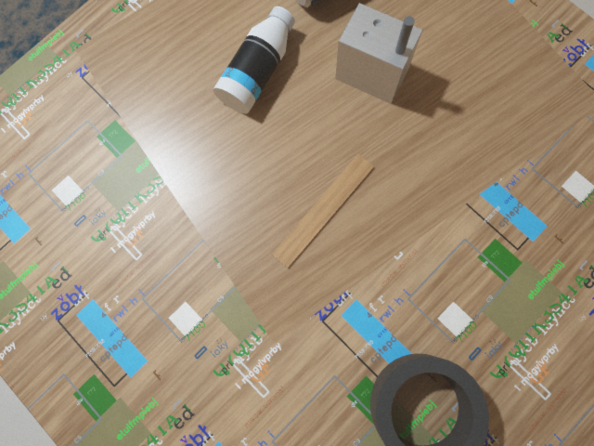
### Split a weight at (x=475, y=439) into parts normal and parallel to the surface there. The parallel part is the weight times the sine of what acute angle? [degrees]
0

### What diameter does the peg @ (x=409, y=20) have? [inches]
0.4

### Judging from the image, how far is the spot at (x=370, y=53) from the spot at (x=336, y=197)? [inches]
6.1

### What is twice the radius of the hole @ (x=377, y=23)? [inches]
0.4

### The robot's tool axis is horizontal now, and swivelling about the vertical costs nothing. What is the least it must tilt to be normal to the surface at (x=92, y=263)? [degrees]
90

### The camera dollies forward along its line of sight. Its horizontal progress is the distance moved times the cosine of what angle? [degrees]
78

